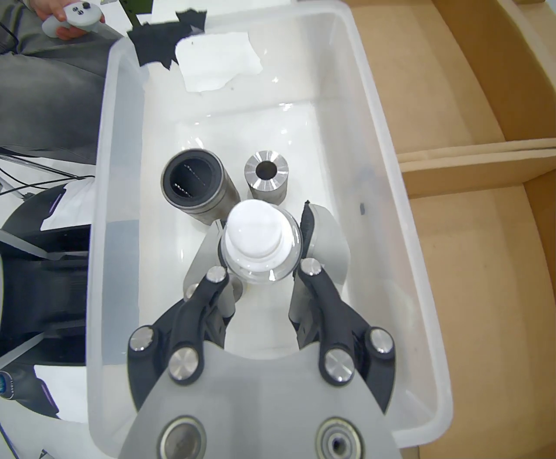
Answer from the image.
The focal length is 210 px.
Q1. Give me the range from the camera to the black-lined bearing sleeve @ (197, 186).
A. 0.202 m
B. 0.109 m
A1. A

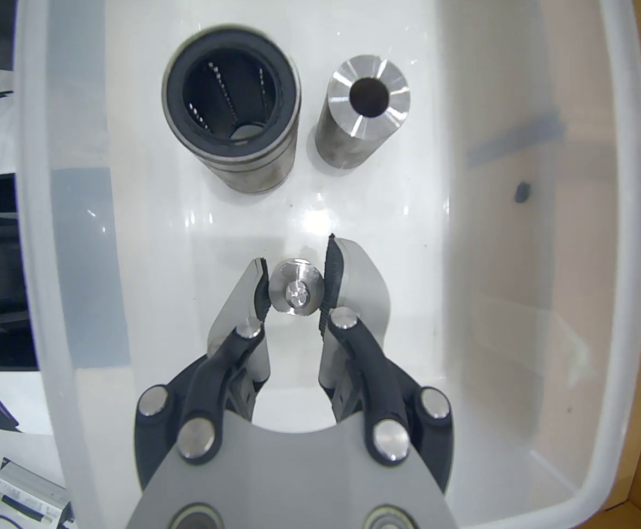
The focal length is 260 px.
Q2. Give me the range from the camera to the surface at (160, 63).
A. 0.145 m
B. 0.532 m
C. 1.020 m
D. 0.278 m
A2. A

